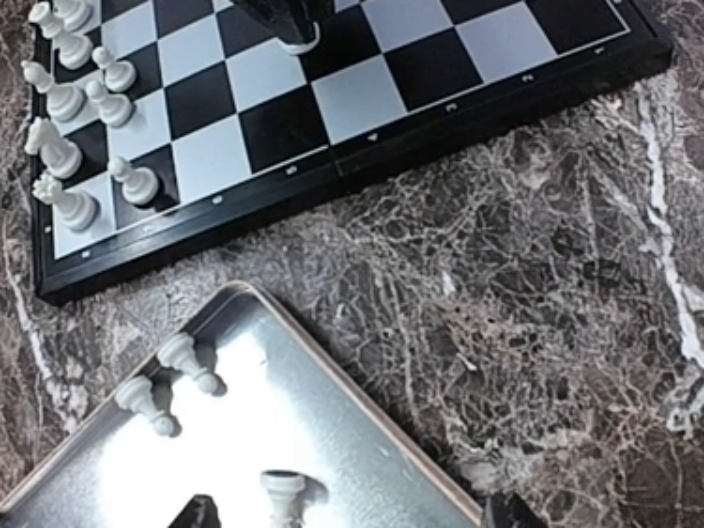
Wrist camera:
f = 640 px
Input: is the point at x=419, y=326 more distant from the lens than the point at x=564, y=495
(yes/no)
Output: Yes
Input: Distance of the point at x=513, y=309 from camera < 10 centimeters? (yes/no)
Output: No
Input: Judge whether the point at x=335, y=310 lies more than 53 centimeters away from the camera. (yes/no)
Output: No
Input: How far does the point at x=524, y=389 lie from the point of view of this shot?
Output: 21.0 centimeters
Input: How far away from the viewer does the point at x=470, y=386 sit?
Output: 21.5 centimeters
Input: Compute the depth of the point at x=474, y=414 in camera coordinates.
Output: 21.2 centimeters
